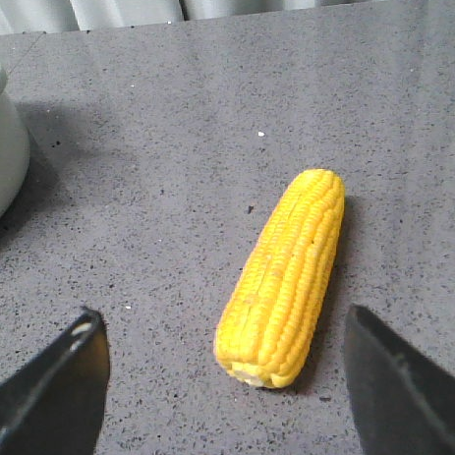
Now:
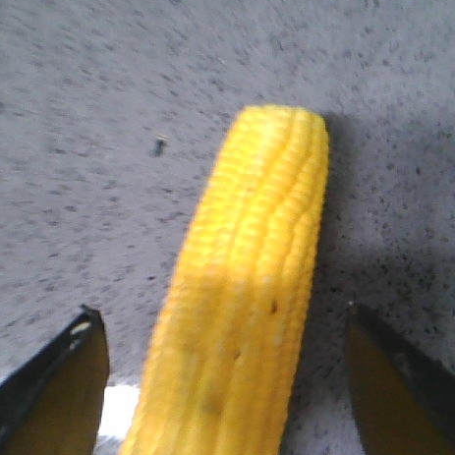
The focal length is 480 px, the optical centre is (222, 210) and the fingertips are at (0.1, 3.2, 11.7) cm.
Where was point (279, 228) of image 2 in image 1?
[316, 210]
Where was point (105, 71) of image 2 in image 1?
[222, 177]
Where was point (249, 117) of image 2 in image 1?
[301, 173]
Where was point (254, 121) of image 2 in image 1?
[303, 173]
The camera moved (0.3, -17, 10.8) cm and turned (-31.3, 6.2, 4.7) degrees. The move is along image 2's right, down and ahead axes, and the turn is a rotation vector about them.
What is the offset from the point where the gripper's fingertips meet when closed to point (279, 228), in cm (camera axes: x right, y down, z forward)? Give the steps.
In image 1: (316, 210)
Lens distortion: small
Corrected for the turn = (316, 210) rotated by (31.3, -6.2, -4.7) degrees = (261, -87)
Disparity in y = -87 - 228 = -315 px
Pixels from centre = -87 - 210 = -297 px
Depth = (focal length * move down - pixels from centre * move ahead) / disparity = (480 * (-17) - (-297) * 10.8) / (-315) = (-8160 - (-3207.6)) / (-315) = -4952.4 / (-315) = 15.7 cm
Right of the camera = (x - centre x) * depth / focal length = (279 - 222) * 15.7 / 480 = 1.9 cm
Down from the camera = (y - centre y) * depth / focal length = (228 - 210) * 15.7 / 480 = 0.6 cm
From the fingertips = (right, down, depth) - fingertips = (1.9, 0.6, 15.7) - (0.1, 3.2, 11.7) = (1.8, -2.6, 4.0) cm
Between the fingers? no
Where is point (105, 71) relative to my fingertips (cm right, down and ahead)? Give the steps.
In image 1: (222, 177)
Lens distortion: small
Corrected for the turn = (222, 177) rotated by (31.3, -6.2, -4.7) degrees = (147, -128)
Disparity in y = -128 - 71 = -199 px
Pixels from centre = -128 - 210 = -338 px
Depth = (focal length * move down - pixels from centre * move ahead) / disparity = (480 * (-17) - (-338) * 10.8) / (-199) = (-8160 - (-3650.4)) / (-199) = -4509.6 / (-199) = 22.7 cm
Right of the camera = (x - centre x) * depth / focal length = (105 - 222) * 22.7 / 480 = -5.5 cm
Down from the camera = (y - centre y) * depth / focal length = (71 - 210) * 22.7 / 480 = -6.6 cm
From the fingertips = (right, down, depth) - fingertips = (-5.5, -6.6, 22.7) - (0.1, 3.2, 11.7) = (-5.6, -9.8, 11.0) cm
Between the fingers? no
